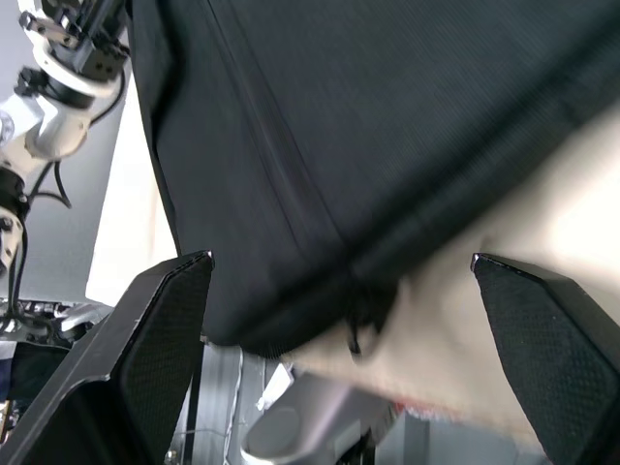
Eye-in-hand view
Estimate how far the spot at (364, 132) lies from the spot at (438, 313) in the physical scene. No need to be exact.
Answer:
About 2 inches, straight-line.
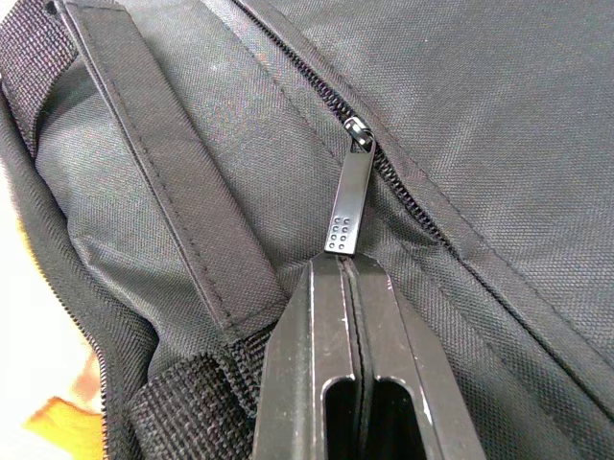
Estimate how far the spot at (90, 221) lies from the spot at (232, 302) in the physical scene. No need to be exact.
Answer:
About 2 inches, straight-line.
